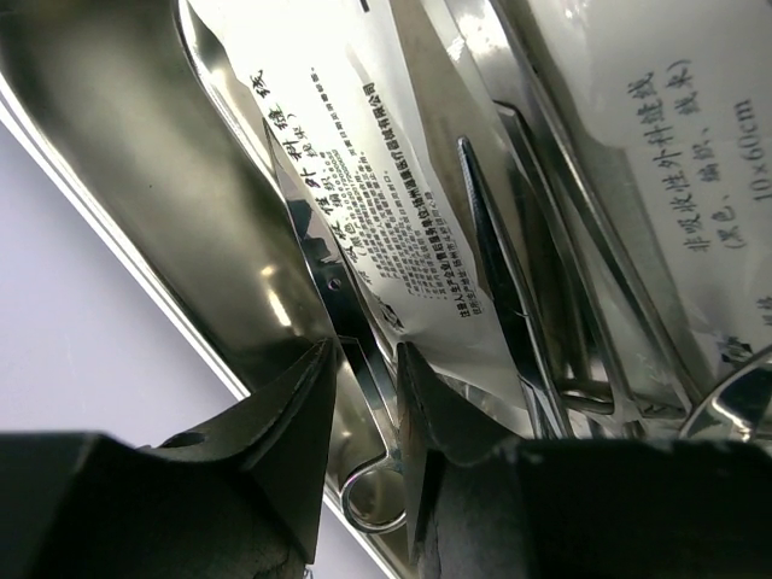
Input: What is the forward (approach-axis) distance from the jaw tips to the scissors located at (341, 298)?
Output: 0.5 centimetres
